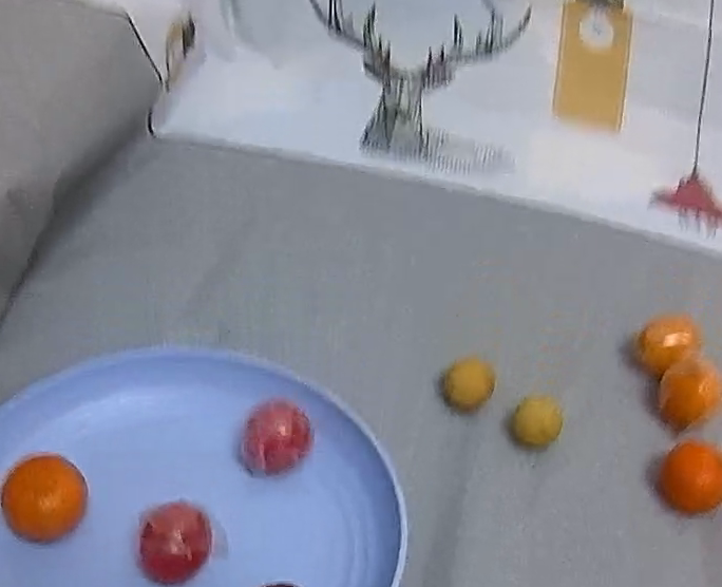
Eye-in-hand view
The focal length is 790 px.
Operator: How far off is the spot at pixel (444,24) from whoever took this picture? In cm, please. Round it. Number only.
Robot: 66
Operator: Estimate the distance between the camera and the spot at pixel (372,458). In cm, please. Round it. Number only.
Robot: 34
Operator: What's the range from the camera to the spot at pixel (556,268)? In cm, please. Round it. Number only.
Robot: 52
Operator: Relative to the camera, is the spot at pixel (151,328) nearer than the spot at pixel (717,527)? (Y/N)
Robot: N
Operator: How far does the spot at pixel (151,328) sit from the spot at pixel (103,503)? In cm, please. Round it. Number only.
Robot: 13
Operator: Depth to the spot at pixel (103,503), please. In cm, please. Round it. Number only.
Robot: 32
